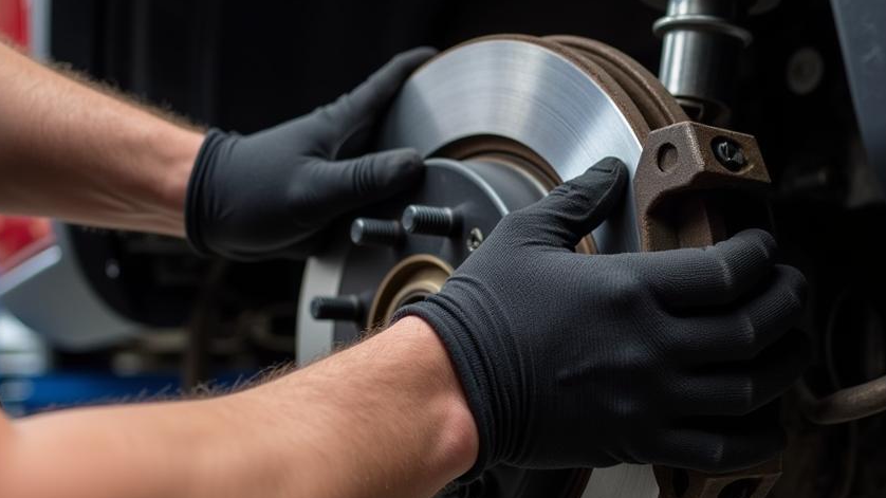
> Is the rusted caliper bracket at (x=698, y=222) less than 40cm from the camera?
No.
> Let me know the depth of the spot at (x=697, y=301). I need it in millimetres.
The camera sees the spot at (x=697, y=301) at a depth of 842mm.
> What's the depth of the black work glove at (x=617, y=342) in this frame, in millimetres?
In this image, the depth of the black work glove at (x=617, y=342) is roughly 847mm.
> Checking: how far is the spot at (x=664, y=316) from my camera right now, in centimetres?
In camera coordinates, the spot at (x=664, y=316) has a depth of 84.3cm.
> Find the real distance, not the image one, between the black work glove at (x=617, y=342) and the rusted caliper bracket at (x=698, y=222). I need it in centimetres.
Between the black work glove at (x=617, y=342) and the rusted caliper bracket at (x=698, y=222), the distance is 7.3cm.
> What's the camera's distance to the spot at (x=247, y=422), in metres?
The spot at (x=247, y=422) appears at a camera distance of 0.759m.
